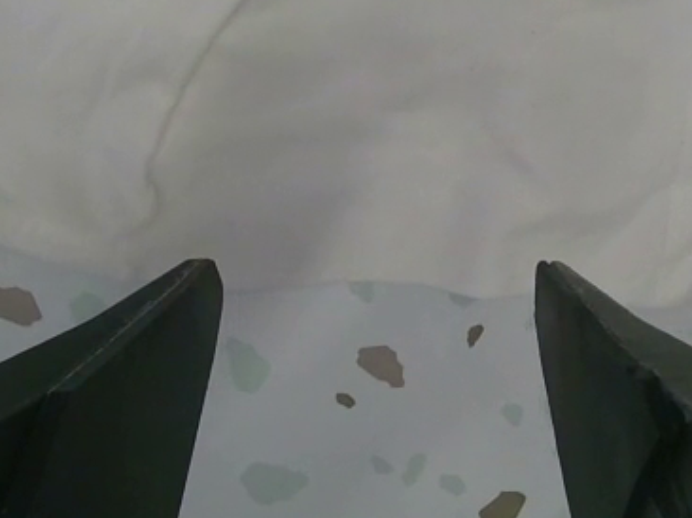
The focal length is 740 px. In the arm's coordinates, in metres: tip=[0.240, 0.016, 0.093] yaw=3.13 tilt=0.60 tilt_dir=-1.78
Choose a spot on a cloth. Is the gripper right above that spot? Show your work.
Cloth: at (445, 46)
Going straight down, the gripper lands at: (350, 163)
Error right in the picture ~ 0.029 m
Error up in the picture ~ 0.036 m
Picture right, in the arm's axes = (cos(yaw), sin(yaw)) = (cos(3.13), sin(3.13)) = (-1.000, 0.012)
Picture up, in the arm's axes = (-sin(yaw), cos(yaw)) = (-0.012, -1.000)
Move = error right * picture right + error up * picture up = 0.029 * (-1.000, 0.012) + 0.036 * (-0.012, -1.000) = (-0.029, -0.036) m
Target = tip + move = (0.240, 0.016) + (-0.029, -0.036) = (0.211, -0.020) m
Distance to move = sqrt((-0.029)**2 + (-0.036)**2) = 0.046 m
Lined up (within 0.02 m)? 0.046 >= 0.02, so no
